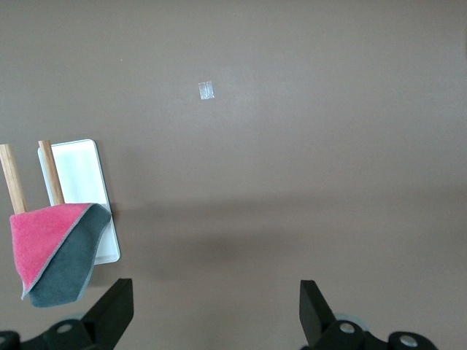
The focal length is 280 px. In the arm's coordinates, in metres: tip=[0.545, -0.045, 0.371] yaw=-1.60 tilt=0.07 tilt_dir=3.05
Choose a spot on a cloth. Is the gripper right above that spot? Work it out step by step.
Cloth: pixel (52, 251)
Going straight down, the gripper lands at: (231, 180)
Gap right in the picture ≈ -0.269 m
Gap up in the picture ≈ -0.081 m
Picture right, in the arm's axes = (cos(yaw), sin(yaw)) = (cos(-1.60), sin(-1.60)) = (-0.029, -1.000)
Picture up, in the arm's axes = (-sin(yaw), cos(yaw)) = (1.000, -0.029)
Move = gap right × picture right + gap up × picture up = -0.269 × (-0.029, -1.000) + (-0.081) × (1.000, -0.029) = (-0.073, 0.271) m
Target = tip + move = (0.545, -0.045) + (-0.073, 0.271) = (0.472, 0.226) m
Distance to move = √((-0.073)² + 0.271²) = 0.281 m
Lined up (within 0.02 m)? 0.281 ≥ 0.02, so no
